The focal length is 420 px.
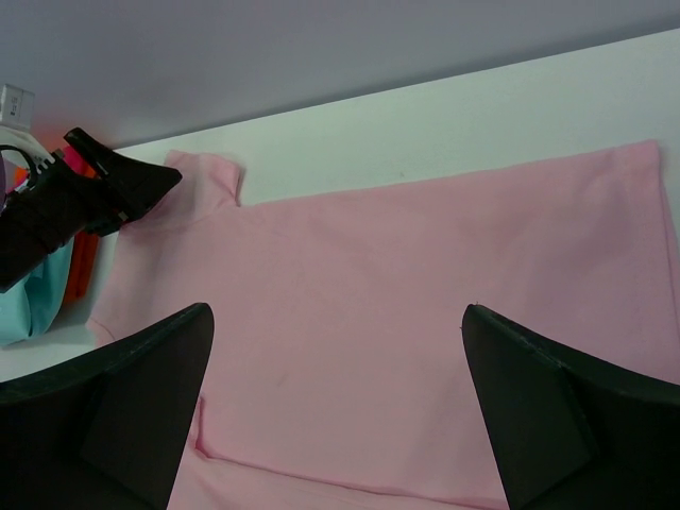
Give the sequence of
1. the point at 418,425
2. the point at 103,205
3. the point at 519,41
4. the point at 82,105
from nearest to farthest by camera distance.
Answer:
the point at 418,425
the point at 519,41
the point at 103,205
the point at 82,105

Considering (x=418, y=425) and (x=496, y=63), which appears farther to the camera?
(x=496, y=63)

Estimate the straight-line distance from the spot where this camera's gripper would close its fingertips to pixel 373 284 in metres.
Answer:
0.20

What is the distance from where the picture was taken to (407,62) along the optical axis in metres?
0.37

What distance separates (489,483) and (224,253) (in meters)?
0.32

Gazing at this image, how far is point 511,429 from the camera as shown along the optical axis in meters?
0.10

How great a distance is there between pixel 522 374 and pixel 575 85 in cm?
29.2

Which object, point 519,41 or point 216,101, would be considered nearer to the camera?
point 519,41

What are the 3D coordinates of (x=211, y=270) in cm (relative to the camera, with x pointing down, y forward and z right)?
(1.8, 44.4, -13.4)

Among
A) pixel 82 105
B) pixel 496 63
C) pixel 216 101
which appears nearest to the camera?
pixel 496 63

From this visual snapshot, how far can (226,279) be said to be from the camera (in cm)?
43.0

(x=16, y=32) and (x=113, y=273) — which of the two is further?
(x=113, y=273)

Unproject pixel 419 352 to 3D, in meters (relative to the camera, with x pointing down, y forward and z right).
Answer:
(0.073, 0.311, 0.061)

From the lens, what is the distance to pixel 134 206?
42.3 centimetres

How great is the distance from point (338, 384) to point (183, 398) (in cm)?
22.7

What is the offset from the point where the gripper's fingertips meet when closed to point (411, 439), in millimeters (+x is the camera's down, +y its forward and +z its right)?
(113, 147, 55)

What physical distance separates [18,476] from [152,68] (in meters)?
0.43

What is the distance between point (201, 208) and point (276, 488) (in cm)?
30.1

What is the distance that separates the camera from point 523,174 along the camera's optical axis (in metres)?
0.31

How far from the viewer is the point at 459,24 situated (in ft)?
1.04

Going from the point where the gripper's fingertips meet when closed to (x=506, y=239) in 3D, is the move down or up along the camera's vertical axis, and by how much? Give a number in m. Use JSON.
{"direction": "up", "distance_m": 0.029}

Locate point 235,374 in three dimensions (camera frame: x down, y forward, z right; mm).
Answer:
(113, 391, -96)

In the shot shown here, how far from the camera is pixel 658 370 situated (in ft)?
0.79

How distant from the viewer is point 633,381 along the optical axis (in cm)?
7.5

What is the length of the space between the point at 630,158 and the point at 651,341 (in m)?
0.12

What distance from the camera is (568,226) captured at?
28.4 cm

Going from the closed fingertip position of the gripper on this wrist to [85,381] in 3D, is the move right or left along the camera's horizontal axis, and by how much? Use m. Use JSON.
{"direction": "left", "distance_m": 0.045}
